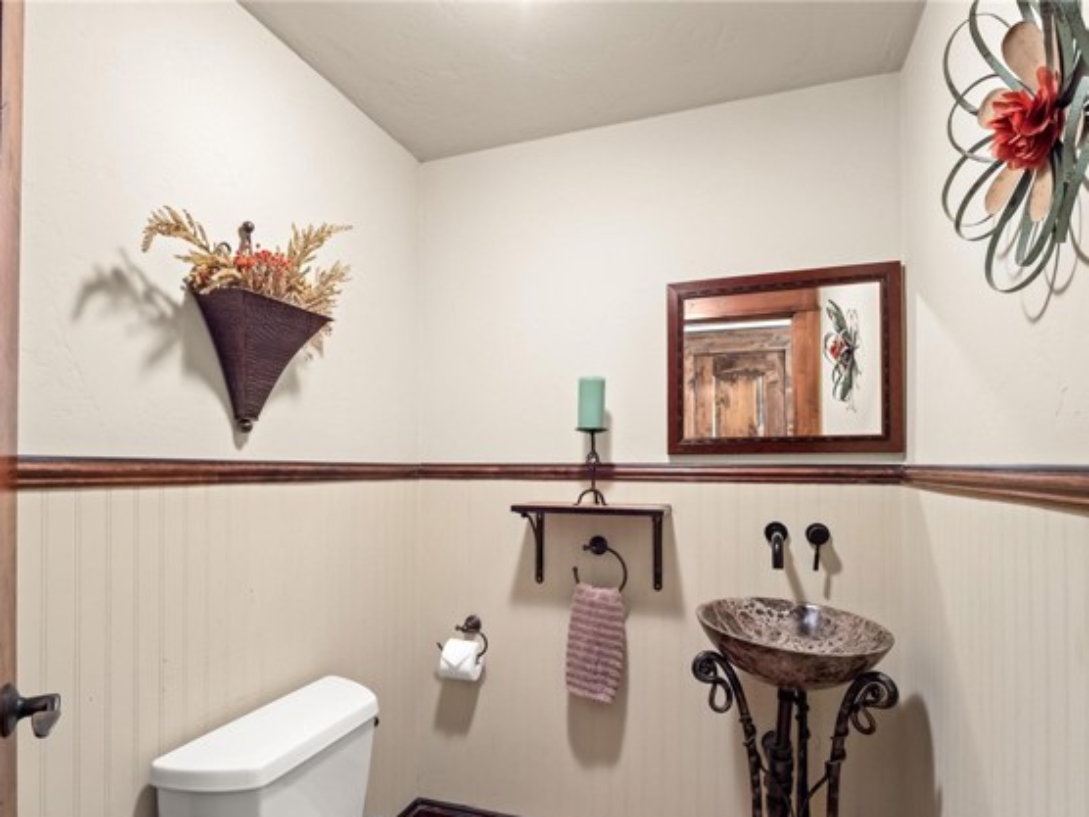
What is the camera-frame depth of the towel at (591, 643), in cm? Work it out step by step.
Edges: (600, 587), (591, 701)
Actual size across the view ≈ 35.0 cm
Size in the image = √((600 − 591)² + (701 − 587)²) = 114 px
Focal length ≈ 580 px
Depth = focal length × actual size ÷ size in the image = 580 × 35.0 ÷ 114 = 178.1 cm
